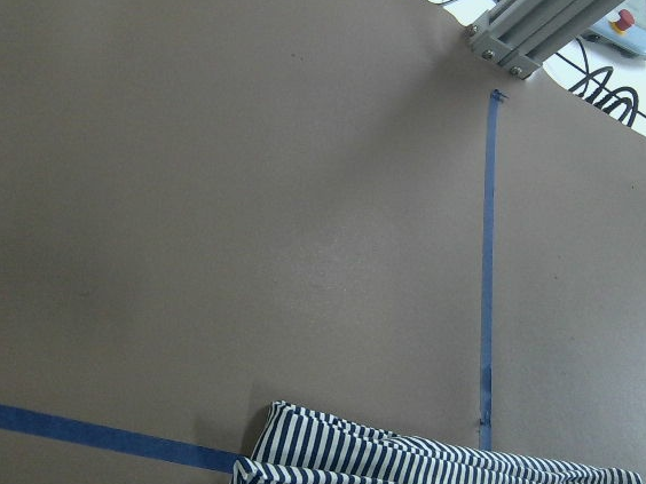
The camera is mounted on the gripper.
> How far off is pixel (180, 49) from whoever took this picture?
around 348 mm
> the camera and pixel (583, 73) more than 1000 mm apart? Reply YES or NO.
NO
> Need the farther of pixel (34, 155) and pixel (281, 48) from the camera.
pixel (281, 48)
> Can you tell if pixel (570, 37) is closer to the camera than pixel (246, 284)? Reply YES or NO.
NO
